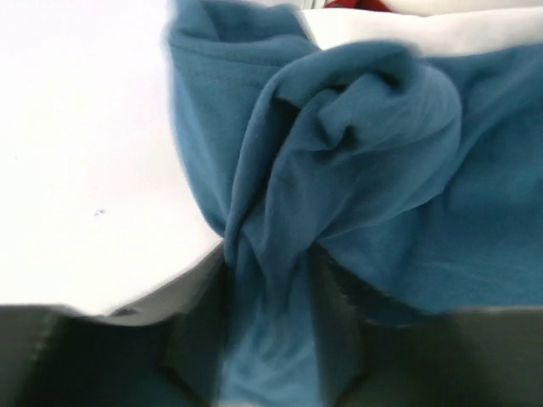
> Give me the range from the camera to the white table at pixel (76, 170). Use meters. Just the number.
0.294
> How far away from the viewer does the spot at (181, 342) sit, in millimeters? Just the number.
65
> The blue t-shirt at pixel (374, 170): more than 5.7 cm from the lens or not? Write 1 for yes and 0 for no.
1
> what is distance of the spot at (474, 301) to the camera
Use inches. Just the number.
6.6
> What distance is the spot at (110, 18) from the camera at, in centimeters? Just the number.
24.7
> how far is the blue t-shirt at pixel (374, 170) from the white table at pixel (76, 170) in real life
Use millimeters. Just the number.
264
